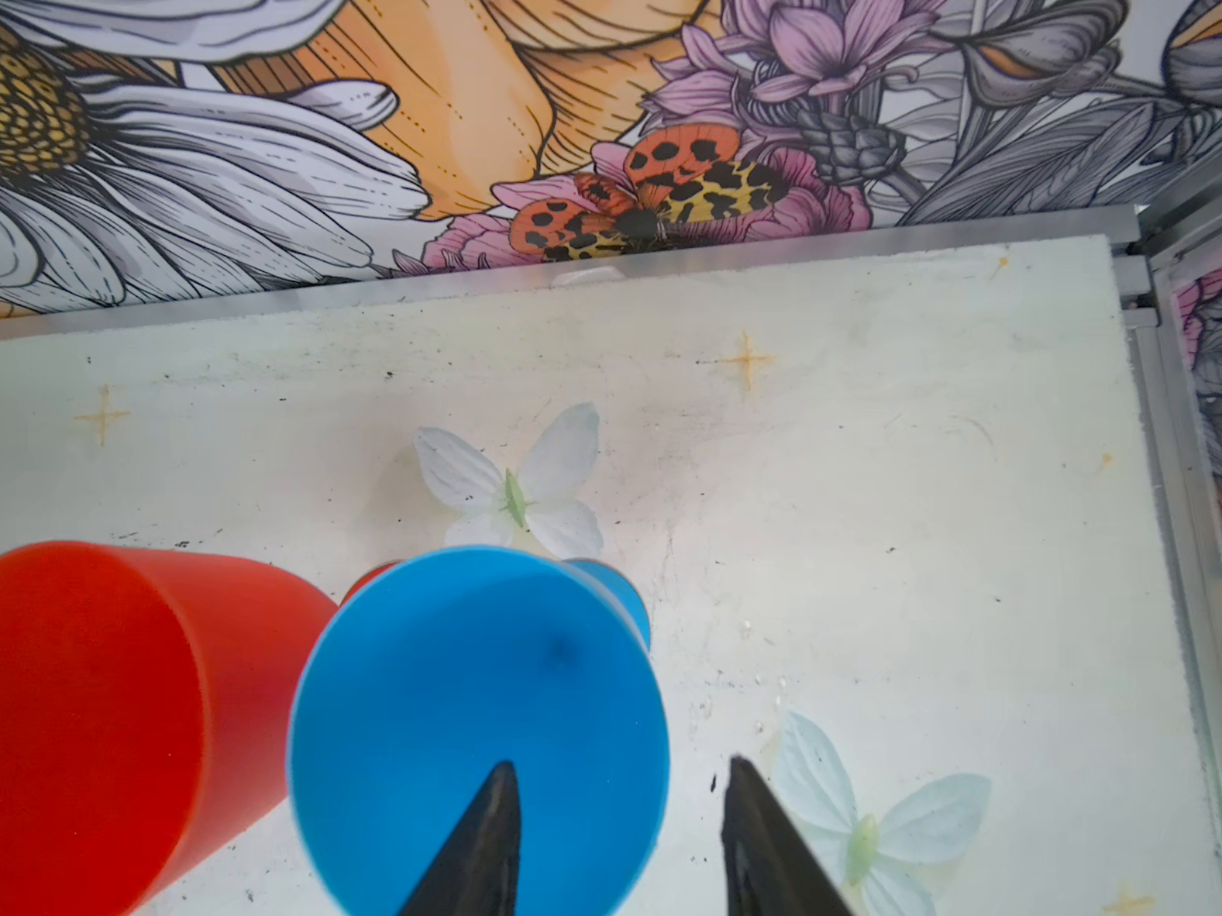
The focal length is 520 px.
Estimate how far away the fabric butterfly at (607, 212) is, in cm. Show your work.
Physical size ≈ 12.7 cm
Opposite edges: (519, 251), (734, 158)
Size in pixels = √((734 − 519)² + (251 − 158)²) = 234 px
Distance from the camera = focal length × physical size ÷ size in pixels = 520 × 12.7 ÷ 234 = 28.2 cm
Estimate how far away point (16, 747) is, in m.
0.139
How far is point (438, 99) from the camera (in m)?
0.207
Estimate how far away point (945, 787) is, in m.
0.256
